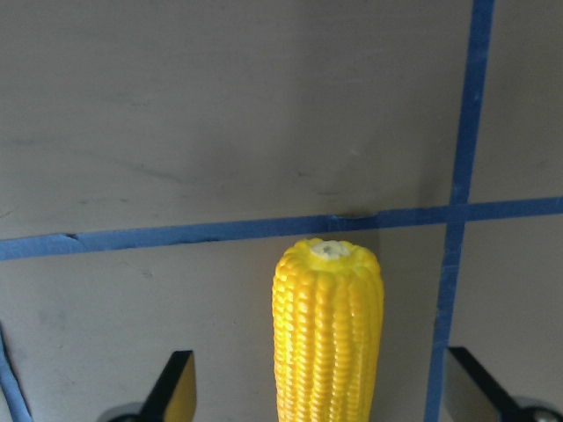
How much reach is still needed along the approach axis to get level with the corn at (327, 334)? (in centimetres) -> Roughly 1 centimetre.
